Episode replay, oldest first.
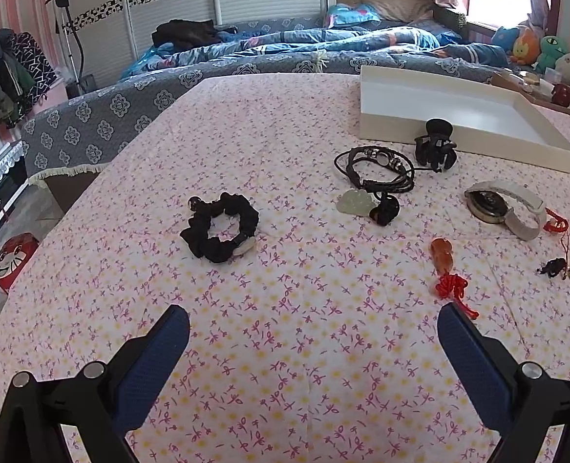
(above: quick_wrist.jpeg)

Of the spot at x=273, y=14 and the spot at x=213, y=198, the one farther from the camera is the spot at x=273, y=14.
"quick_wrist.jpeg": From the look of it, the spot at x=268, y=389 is 153 millimetres from the camera.
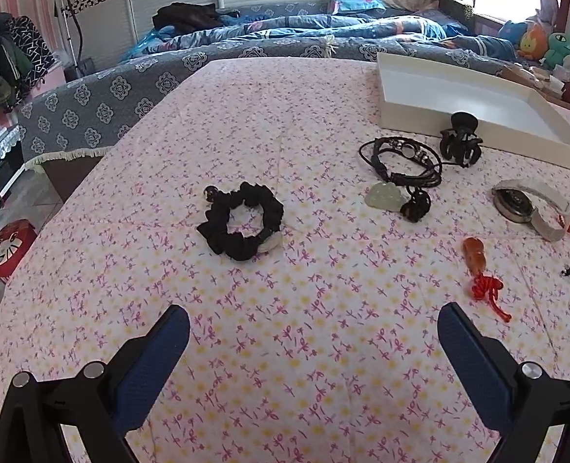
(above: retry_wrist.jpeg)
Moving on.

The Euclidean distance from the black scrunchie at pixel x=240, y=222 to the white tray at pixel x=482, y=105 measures 418 millimetres.
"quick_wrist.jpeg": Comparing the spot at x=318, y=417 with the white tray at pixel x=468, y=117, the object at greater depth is the white tray at pixel x=468, y=117.
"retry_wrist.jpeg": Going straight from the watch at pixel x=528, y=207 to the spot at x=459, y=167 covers 84 millimetres.
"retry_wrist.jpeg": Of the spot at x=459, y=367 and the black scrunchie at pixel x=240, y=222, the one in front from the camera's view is the spot at x=459, y=367.
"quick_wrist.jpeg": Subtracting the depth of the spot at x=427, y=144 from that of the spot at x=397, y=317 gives -106 millimetres.
